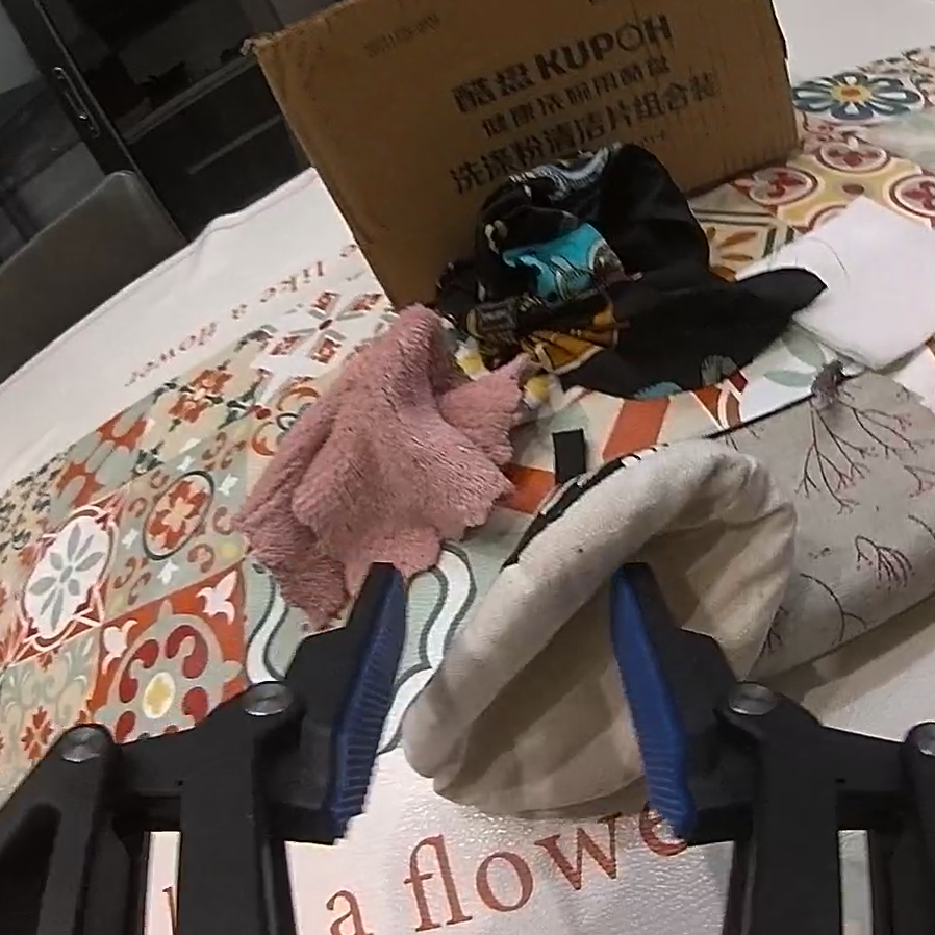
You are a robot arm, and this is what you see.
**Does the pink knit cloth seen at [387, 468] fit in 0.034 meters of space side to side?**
No

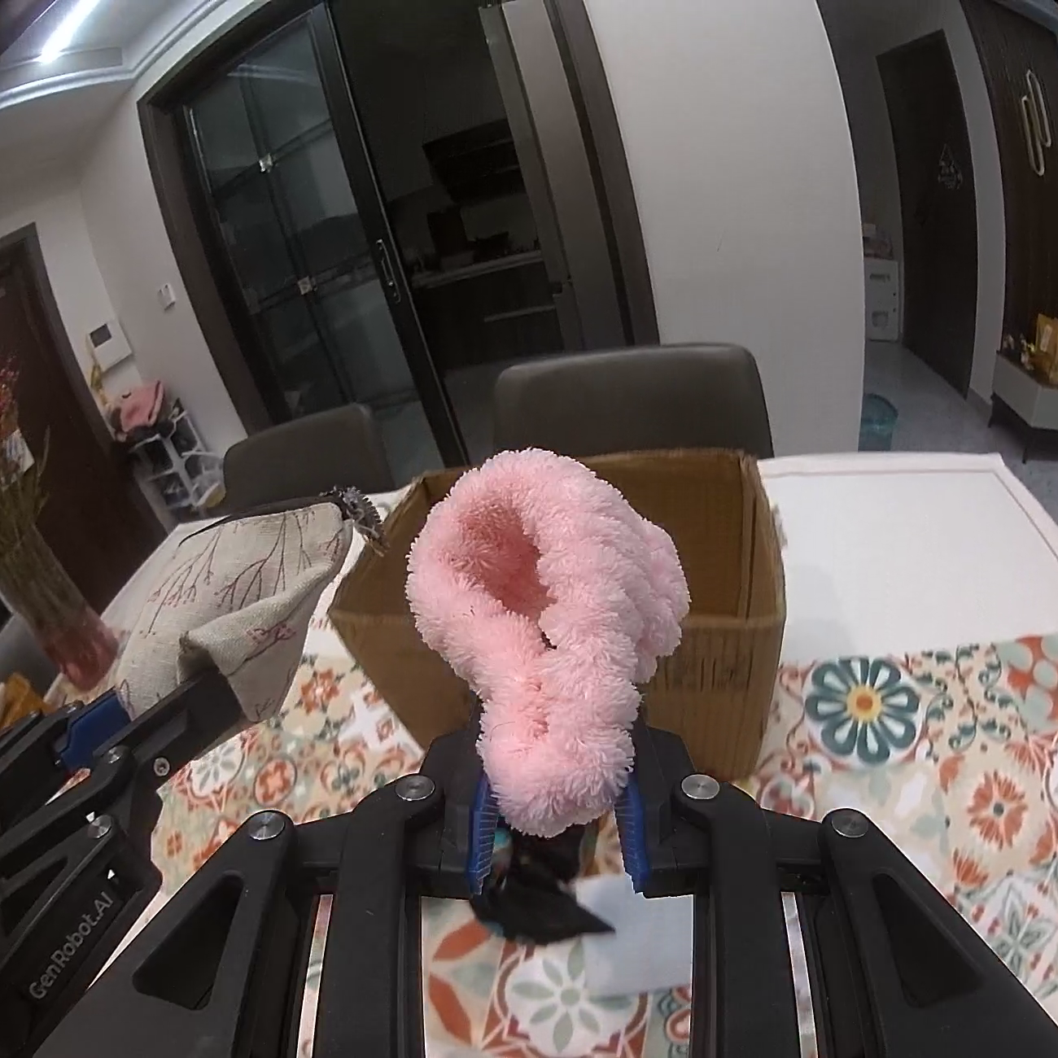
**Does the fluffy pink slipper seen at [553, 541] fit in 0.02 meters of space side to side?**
No

